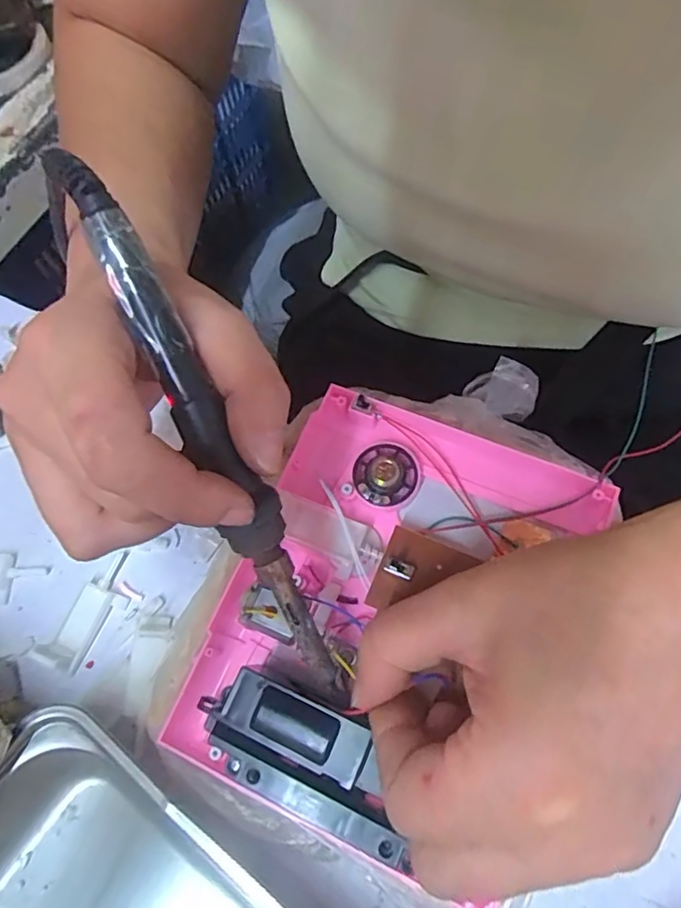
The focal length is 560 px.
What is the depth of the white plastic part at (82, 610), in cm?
26.5
